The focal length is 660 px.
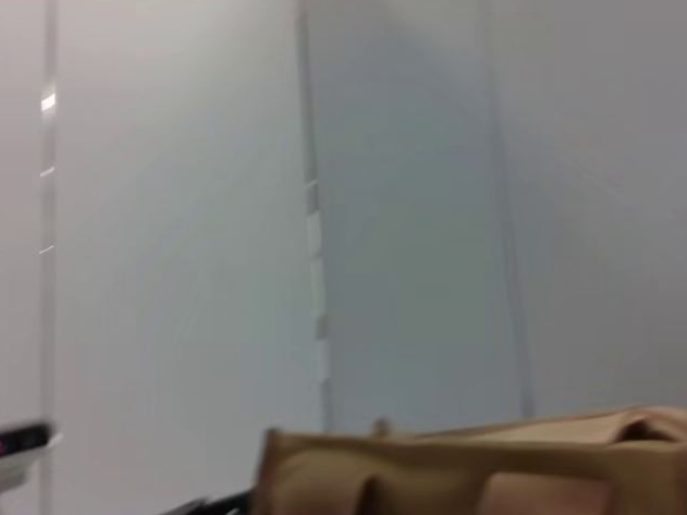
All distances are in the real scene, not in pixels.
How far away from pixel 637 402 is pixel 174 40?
0.807 m

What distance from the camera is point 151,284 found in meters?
0.933

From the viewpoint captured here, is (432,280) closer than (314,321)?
Yes

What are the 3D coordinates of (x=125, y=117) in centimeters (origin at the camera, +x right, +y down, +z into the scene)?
(-31.1, -20.1, 95.3)

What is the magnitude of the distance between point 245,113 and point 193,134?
100mm

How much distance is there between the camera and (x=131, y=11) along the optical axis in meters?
0.982

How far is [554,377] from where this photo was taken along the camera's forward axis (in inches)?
28.42

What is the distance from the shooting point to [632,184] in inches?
26.15

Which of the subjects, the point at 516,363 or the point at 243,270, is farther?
the point at 243,270

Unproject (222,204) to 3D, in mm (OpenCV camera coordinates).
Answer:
(-185, -82, 1012)

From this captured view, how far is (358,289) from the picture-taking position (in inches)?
39.66

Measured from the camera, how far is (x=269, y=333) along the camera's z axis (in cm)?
101.8

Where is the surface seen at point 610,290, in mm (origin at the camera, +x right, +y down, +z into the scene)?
(273, 33, 676)

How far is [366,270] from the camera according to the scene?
0.992 m

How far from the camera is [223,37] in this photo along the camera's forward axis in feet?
3.481

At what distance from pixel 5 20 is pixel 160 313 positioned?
439 millimetres

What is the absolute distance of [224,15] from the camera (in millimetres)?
1068

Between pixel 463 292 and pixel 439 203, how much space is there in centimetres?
12.7

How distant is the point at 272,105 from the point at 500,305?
0.530 meters

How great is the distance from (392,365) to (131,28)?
0.620 metres
